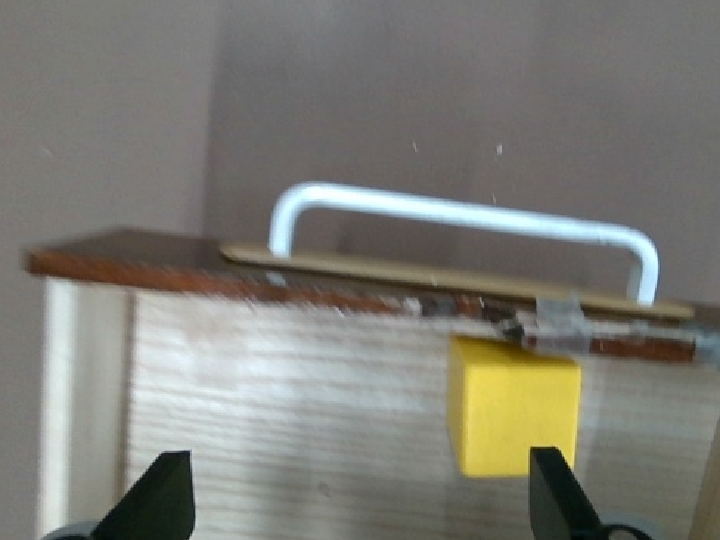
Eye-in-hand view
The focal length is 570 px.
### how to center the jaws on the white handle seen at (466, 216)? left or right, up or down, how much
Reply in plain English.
Approximately 0.039 meters right and 0.066 meters up.

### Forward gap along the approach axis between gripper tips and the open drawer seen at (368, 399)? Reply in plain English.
Roughly 0.117 meters.

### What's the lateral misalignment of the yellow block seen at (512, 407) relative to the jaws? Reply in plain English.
For the yellow block seen at (512, 407): 0.054 meters right.

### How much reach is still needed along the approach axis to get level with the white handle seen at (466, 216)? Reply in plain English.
Approx. 0.080 meters.

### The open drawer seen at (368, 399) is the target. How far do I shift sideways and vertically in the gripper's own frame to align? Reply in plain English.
To center the open drawer seen at (368, 399) on the tool axis, the gripper moves 0.004 meters left and 0.027 meters down.

